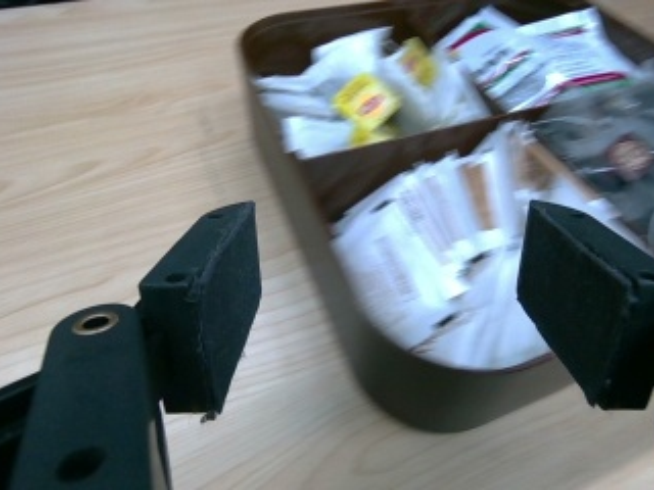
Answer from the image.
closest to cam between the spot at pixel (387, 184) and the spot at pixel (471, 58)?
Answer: The spot at pixel (387, 184)
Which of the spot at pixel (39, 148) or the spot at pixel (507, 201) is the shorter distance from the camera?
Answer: The spot at pixel (507, 201)
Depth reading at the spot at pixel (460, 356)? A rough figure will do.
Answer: ~156 mm
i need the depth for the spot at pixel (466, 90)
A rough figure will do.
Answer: ~252 mm
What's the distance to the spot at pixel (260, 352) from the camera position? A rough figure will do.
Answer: ~204 mm
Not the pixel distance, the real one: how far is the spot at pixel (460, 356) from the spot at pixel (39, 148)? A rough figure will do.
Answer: ~288 mm
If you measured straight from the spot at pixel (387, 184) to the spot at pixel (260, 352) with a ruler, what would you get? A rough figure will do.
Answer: ~102 mm
